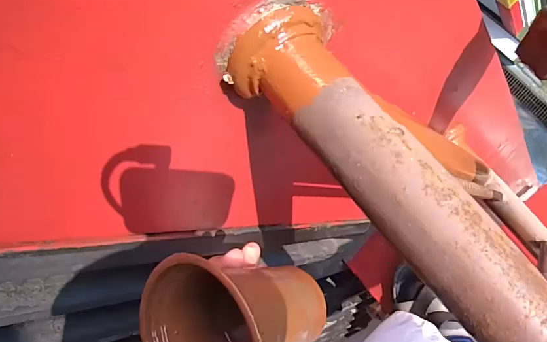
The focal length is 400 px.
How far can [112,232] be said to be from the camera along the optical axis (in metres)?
0.298

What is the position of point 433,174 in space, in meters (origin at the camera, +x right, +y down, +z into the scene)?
(0.071, 0.001, 0.171)

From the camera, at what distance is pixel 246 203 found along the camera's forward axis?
0.395m

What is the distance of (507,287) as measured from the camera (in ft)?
0.457

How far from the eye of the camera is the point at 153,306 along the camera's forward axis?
214 millimetres

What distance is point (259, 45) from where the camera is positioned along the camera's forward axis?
22.2cm

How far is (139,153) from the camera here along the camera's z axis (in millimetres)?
259

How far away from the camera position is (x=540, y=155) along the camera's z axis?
181.35 inches

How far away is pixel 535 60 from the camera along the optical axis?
0.349 metres

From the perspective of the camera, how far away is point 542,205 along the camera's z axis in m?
0.539
